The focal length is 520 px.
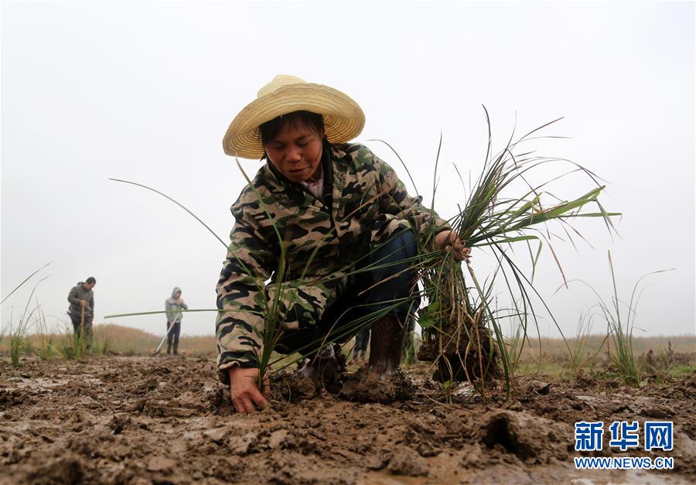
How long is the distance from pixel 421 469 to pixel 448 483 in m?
0.08

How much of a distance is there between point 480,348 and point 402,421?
53 centimetres

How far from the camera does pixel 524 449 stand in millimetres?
1463

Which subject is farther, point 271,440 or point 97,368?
point 97,368

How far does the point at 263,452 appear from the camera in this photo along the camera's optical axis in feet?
4.72

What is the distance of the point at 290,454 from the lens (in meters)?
1.42

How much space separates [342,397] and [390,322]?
378 mm

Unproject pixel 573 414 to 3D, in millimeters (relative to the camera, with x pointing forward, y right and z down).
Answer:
(1845, 794, 608)

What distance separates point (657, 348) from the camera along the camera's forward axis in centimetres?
477

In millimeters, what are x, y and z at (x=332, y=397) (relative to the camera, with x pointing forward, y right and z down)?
(2193, -63, 648)

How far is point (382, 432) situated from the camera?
159cm

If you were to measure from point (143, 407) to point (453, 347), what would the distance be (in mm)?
1269

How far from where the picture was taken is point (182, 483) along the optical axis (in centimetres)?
122

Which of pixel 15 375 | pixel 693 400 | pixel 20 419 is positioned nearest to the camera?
pixel 20 419

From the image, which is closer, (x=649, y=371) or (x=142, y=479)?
(x=142, y=479)

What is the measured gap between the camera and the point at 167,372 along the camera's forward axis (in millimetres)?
3547

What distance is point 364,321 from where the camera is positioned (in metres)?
2.32

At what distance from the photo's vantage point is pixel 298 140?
2199 millimetres

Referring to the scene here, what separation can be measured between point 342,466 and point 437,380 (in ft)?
3.01

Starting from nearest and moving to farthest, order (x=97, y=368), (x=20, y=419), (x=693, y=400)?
(x=20, y=419) < (x=693, y=400) < (x=97, y=368)

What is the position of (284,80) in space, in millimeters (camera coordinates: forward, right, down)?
(2396, -288, -740)

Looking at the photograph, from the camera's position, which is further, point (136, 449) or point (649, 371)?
point (649, 371)

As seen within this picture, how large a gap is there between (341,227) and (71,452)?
56.5 inches
